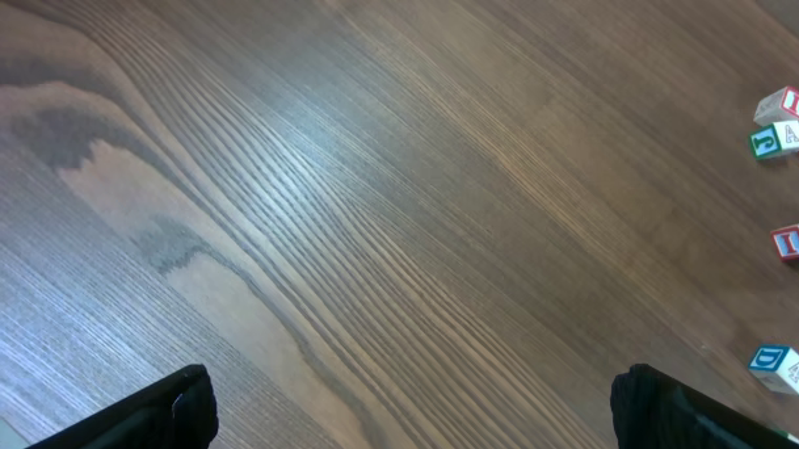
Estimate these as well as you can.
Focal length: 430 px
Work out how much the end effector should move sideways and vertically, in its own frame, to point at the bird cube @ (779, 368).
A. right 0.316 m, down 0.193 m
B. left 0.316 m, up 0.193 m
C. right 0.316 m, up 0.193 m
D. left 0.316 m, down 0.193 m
A. right 0.316 m, down 0.193 m
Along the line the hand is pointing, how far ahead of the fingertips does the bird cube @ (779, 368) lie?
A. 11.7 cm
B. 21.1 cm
B. 21.1 cm
